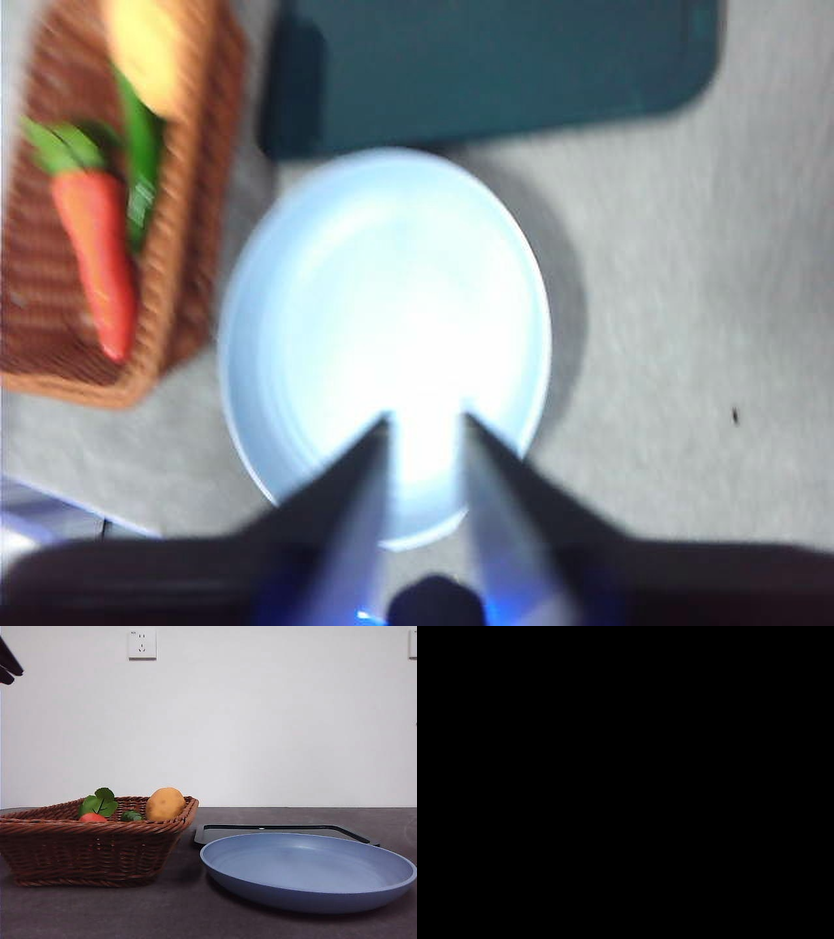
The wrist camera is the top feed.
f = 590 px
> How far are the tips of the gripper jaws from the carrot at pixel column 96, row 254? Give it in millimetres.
350mm
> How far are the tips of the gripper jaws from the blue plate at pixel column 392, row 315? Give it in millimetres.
199mm
